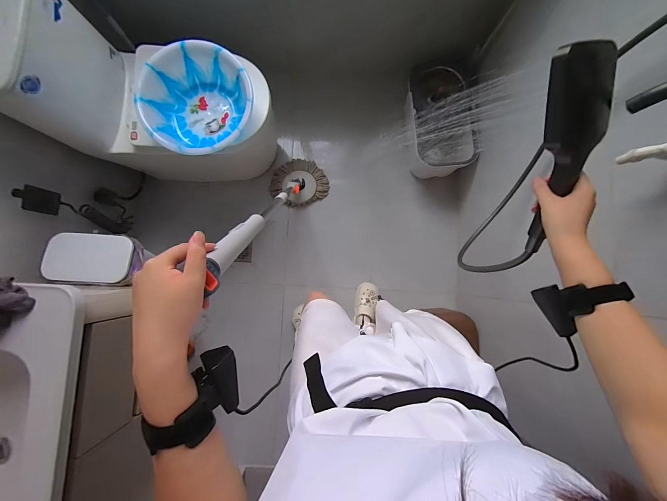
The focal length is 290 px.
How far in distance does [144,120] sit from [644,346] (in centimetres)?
114.0

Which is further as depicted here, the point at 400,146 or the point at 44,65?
the point at 400,146

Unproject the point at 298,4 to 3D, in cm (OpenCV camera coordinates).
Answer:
(-15.9, -111.7, 132.2)

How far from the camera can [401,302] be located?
1.306m

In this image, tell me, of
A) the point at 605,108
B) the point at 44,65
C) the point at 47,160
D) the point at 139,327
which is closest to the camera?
the point at 139,327

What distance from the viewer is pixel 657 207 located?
19.67 inches

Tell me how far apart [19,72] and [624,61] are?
1266 millimetres

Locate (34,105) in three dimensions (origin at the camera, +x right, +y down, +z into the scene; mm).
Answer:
(-751, -364, 732)

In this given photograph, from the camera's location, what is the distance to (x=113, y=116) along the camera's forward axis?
93.9 centimetres

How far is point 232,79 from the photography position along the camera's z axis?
93.0 cm

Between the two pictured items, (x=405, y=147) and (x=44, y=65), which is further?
(x=405, y=147)

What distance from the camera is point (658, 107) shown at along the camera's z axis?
1.548ft

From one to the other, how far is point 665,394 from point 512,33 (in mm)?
1052

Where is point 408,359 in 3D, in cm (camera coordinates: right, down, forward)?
(9.6, 14.0, 37.6)

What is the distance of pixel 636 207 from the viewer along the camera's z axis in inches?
20.76

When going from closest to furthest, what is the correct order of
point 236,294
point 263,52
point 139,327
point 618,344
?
point 139,327
point 618,344
point 236,294
point 263,52

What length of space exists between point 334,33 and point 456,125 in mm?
784

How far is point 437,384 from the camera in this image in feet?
1.199

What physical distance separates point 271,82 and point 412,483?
5.526 feet

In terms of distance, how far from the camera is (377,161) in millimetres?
1364

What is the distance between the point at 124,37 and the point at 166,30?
0.162 meters

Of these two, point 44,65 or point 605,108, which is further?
point 44,65

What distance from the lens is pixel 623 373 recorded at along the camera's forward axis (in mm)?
311
